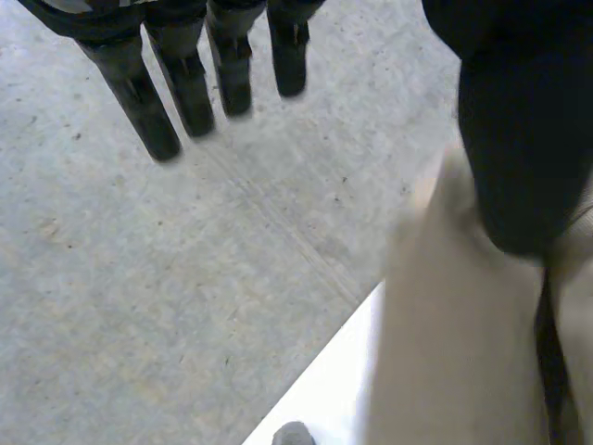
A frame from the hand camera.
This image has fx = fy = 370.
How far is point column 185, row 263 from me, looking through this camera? around 0.543 metres
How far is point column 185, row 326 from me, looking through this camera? around 0.532 metres
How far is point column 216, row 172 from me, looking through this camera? around 0.573 metres
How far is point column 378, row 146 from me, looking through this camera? around 0.662 metres
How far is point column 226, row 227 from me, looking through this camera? around 0.567 metres
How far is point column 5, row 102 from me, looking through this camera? around 0.501 metres
